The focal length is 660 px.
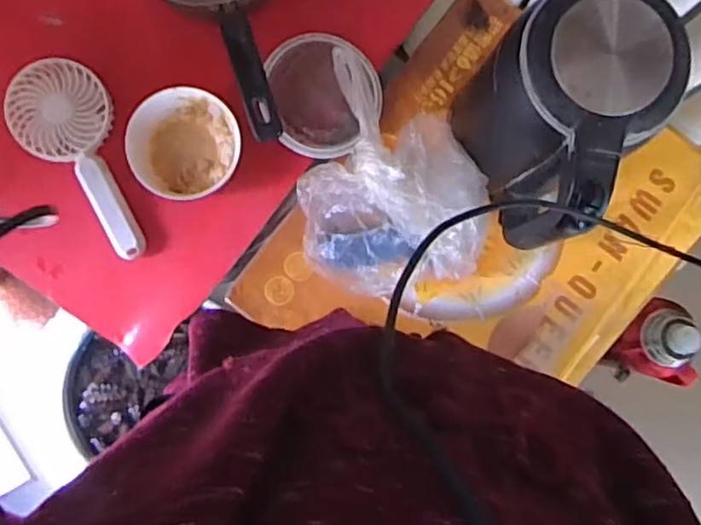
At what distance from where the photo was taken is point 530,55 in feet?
1.619

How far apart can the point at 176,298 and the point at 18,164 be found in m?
0.211

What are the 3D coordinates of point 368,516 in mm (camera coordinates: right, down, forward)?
(6, 78, 201)

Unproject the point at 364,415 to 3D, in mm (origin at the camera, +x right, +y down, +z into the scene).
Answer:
(5, 58, 249)

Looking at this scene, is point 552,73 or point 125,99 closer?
point 552,73

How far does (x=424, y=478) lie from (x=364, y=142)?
1.393 feet

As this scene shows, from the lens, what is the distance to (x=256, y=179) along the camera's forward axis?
0.717 metres

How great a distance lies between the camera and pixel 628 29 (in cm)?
48.9

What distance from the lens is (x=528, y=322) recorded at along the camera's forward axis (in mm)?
727

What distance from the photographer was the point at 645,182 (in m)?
0.739

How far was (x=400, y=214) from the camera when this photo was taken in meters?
0.603

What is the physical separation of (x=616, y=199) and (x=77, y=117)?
0.589m

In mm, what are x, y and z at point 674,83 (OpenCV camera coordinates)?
(242, -134, 493)

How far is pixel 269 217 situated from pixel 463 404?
481 mm

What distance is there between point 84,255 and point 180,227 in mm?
105

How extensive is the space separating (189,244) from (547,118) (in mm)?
398

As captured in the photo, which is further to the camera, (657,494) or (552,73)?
(552,73)

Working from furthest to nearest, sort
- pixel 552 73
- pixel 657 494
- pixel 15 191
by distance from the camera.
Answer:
pixel 15 191, pixel 552 73, pixel 657 494

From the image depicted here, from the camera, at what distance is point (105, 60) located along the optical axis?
72.0 cm

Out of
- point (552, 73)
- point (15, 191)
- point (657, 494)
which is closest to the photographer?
point (657, 494)

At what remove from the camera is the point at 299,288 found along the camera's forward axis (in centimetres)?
71.7

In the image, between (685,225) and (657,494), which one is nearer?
(657,494)

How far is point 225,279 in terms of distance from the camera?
0.713 m
